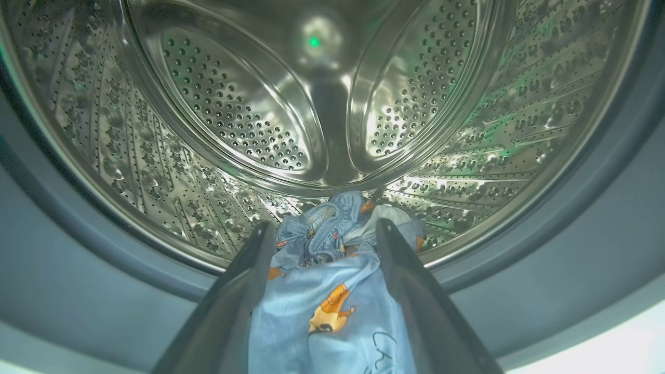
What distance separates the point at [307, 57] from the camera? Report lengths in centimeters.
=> 36.9
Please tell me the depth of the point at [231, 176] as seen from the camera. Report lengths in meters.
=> 0.445
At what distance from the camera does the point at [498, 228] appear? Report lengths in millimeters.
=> 200
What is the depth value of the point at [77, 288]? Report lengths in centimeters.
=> 11.5
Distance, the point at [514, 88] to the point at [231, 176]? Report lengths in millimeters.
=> 445
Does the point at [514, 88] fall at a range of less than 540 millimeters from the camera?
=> yes
